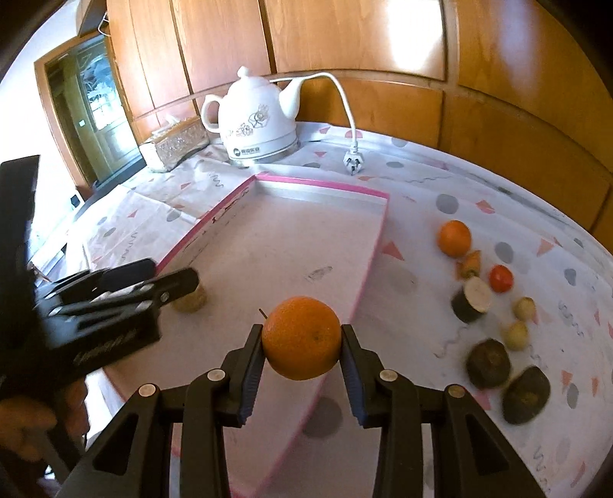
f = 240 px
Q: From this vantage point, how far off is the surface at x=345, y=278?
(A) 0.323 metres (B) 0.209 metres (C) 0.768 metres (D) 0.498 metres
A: B
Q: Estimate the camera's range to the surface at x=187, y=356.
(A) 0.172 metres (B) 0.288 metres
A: A
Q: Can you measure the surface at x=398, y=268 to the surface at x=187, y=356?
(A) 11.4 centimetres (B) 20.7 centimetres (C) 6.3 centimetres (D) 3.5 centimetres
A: B
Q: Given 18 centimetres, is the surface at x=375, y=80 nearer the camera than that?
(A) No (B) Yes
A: A
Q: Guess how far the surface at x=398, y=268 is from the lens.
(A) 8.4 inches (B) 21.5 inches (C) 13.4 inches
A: A
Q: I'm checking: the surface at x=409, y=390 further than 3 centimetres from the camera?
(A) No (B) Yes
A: B
